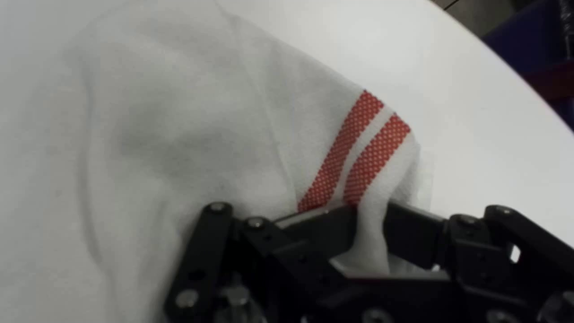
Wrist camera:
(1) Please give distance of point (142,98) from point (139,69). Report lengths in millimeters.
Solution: 11
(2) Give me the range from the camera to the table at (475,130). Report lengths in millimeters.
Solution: 174
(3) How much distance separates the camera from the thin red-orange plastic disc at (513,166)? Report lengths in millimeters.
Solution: not in this picture
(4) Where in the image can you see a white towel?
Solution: (193,125)
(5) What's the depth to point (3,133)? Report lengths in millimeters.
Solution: 123
